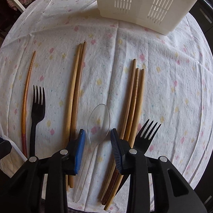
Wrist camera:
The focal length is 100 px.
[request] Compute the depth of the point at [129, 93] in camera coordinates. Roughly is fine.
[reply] 5 in.
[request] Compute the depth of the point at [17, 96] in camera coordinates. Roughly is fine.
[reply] 5 in.
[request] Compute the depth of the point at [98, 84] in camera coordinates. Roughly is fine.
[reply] 5 in.
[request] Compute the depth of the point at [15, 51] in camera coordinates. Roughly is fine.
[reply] 5 in.
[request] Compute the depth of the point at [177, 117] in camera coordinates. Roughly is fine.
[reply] 5 in.
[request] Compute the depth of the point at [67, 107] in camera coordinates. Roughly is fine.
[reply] 5 in.
